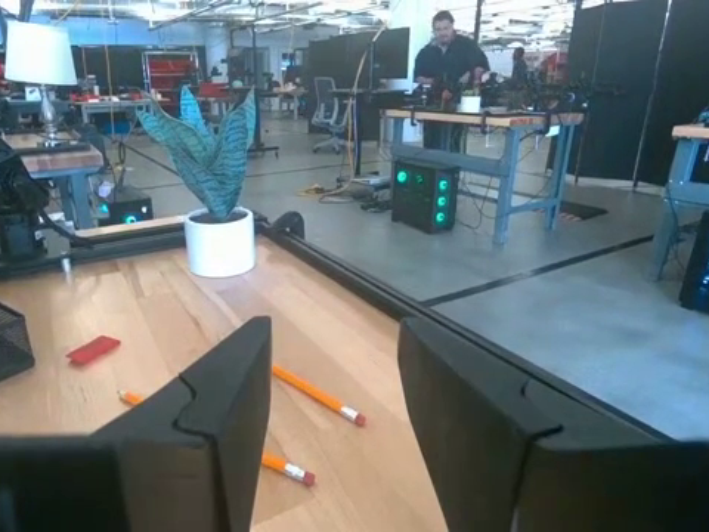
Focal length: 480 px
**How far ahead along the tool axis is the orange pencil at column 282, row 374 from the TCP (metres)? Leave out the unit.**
0.277

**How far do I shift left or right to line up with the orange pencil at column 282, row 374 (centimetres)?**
left: 2.4

